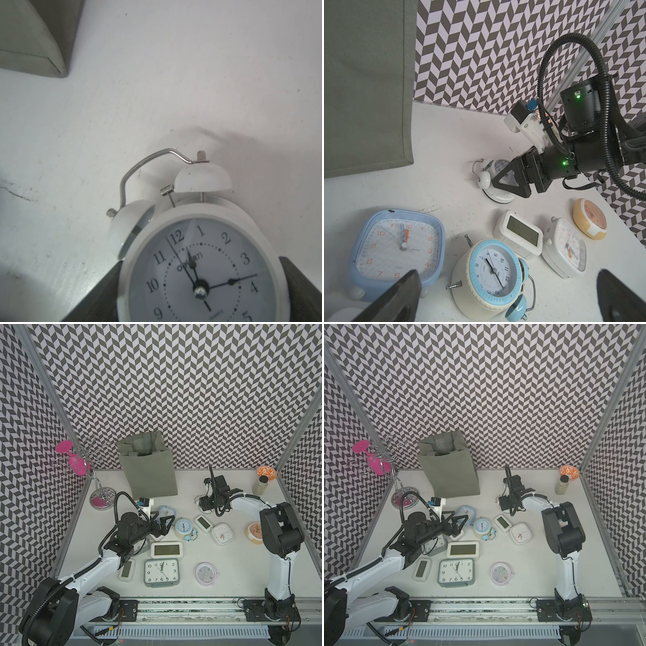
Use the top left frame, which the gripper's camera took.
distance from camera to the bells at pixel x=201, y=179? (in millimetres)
98 mm
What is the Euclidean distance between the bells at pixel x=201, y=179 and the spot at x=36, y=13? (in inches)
5.9 in
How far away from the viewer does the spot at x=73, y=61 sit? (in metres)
0.175 m
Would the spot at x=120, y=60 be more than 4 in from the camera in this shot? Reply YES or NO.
YES
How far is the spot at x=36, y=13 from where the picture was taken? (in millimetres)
135 mm
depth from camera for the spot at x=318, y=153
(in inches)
5.0 in
